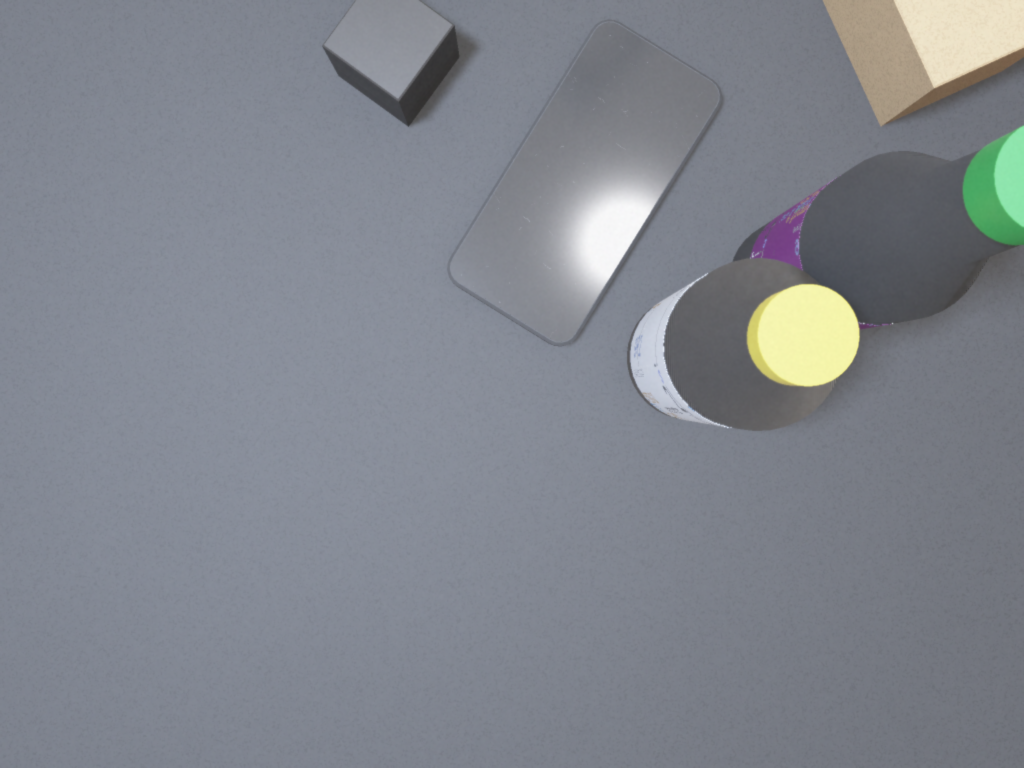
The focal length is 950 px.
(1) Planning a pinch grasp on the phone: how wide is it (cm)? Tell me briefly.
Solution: The width across the phone works out to 7.2 cm.
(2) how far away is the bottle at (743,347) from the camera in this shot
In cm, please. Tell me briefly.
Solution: In camera coordinates, the bottle at (743,347) has a depth of 30.5 cm.
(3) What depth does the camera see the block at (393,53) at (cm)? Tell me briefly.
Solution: The distance between the lens and the block at (393,53) is 43.1 cm.
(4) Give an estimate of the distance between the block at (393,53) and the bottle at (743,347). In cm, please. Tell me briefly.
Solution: The estimated distance from the bottle at (743,347) to the block at (393,53) is 22.6 cm.
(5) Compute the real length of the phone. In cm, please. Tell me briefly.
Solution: The longest side of the phone is approximately 15.2 cm.
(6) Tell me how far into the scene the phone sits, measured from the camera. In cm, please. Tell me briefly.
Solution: The distance between the lens and the phone is 46.6 cm.
